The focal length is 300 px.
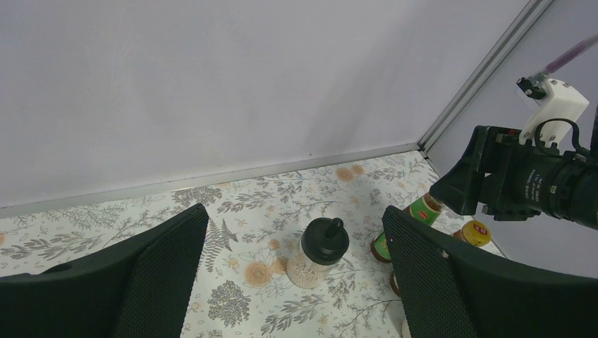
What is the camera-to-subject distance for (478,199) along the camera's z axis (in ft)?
1.114

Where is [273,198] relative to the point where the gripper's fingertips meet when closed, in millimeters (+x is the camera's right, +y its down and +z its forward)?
(-47, 29, 414)

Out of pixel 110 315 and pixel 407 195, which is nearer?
pixel 110 315

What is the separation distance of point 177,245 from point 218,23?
0.326 m

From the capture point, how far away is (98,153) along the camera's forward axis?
429 mm

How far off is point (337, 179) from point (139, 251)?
56.7 cm

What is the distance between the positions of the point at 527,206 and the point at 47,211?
61.6 cm

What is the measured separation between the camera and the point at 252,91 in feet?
1.505

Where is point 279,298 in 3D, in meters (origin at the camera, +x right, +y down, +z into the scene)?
(-0.031, 0.187, 0.448)

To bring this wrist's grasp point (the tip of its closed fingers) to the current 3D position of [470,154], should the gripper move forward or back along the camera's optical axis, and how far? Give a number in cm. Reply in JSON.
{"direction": "forward", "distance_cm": 18.5}

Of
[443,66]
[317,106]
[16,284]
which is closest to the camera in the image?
[16,284]

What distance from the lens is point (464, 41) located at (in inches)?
22.71

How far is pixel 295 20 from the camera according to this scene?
1.303 feet

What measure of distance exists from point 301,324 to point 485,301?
0.410 metres

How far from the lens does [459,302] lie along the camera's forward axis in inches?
3.17

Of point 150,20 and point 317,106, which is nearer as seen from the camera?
point 150,20

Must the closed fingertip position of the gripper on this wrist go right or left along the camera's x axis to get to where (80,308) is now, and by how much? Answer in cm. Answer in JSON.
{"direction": "left", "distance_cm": 4.2}

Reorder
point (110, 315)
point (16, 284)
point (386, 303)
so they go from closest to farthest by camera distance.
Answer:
point (16, 284)
point (110, 315)
point (386, 303)

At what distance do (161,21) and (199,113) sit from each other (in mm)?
142

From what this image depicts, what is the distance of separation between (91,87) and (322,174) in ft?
1.379

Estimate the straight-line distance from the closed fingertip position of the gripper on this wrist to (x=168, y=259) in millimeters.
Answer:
64

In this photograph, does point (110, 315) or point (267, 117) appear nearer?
point (110, 315)

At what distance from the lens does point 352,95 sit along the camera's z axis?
560mm

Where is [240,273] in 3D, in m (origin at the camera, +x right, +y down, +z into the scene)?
(-0.091, 0.153, 0.456)

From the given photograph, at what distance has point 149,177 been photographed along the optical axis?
50.7 cm

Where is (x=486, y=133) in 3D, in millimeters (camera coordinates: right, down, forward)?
(194, -41, 314)

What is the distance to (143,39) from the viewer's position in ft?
1.108
